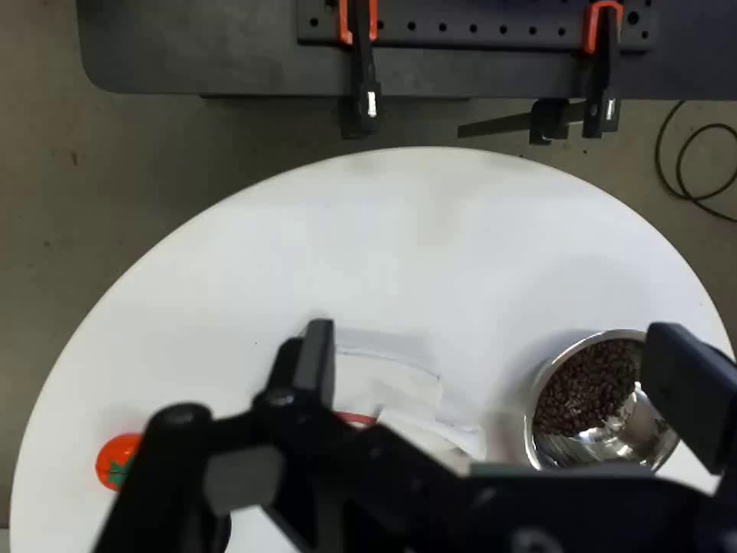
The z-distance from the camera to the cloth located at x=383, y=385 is 62.5 cm.
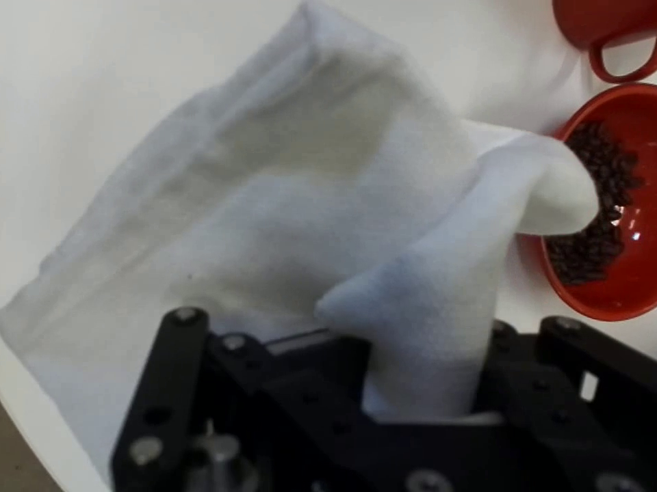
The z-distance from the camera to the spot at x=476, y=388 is 10.7 cm.
